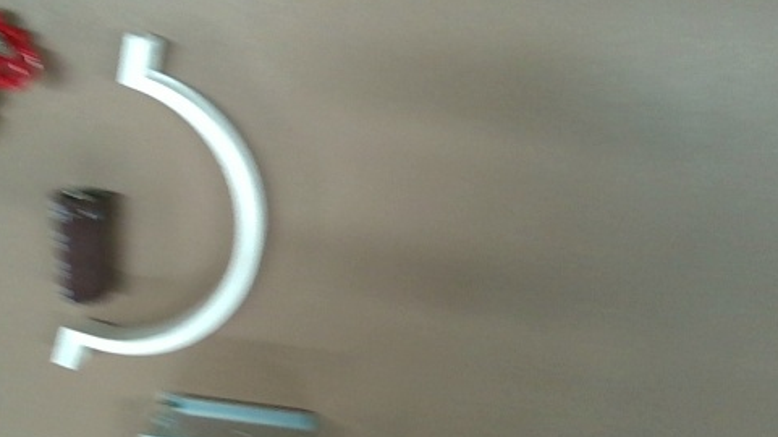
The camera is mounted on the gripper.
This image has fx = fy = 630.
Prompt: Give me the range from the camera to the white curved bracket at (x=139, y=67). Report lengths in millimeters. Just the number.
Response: 316

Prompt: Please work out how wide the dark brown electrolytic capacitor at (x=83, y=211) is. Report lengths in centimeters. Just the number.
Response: 3.4

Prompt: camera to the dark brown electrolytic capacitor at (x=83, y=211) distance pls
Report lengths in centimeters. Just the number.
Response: 34.4

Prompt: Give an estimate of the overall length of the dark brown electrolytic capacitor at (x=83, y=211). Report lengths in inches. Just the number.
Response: 2.5

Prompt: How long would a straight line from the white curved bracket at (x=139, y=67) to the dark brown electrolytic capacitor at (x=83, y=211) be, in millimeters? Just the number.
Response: 86

